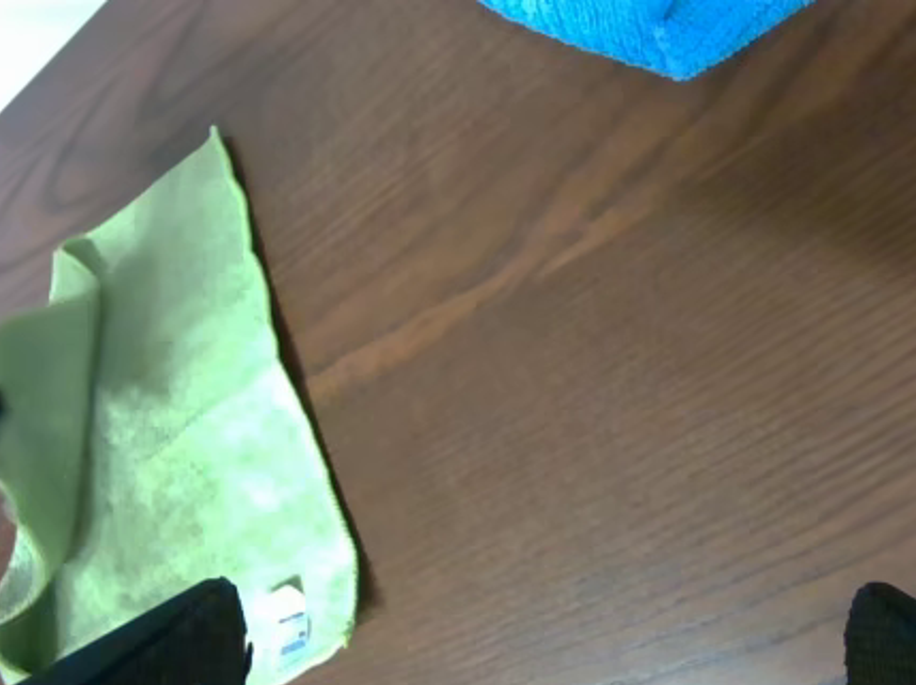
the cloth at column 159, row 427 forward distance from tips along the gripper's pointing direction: 10 inches
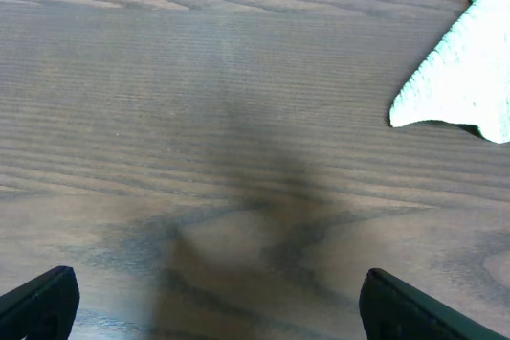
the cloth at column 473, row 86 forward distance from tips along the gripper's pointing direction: 7 inches
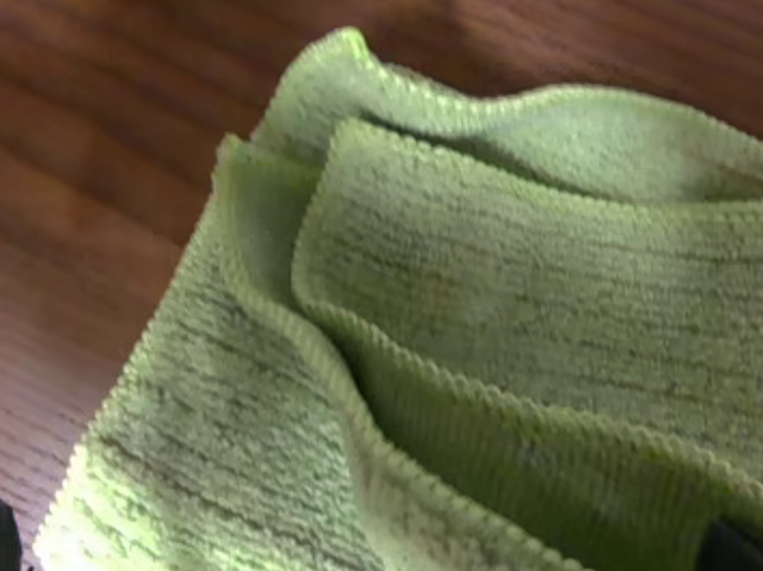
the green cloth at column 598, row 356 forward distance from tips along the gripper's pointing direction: 2 inches
